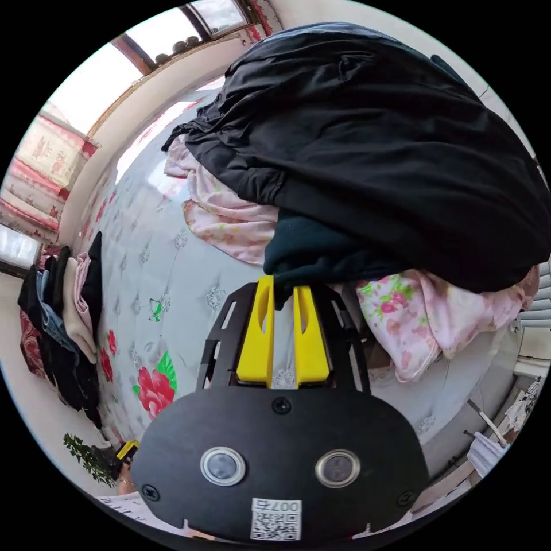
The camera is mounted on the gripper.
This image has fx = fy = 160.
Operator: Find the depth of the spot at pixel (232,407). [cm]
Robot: 4.3
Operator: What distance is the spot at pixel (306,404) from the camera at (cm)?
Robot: 4.4
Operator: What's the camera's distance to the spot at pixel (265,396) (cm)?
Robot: 4.7
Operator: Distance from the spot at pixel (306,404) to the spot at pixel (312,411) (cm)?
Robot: 0.3
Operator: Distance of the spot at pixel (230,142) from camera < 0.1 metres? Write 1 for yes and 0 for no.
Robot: 0
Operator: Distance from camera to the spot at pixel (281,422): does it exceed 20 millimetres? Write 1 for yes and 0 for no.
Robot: 1
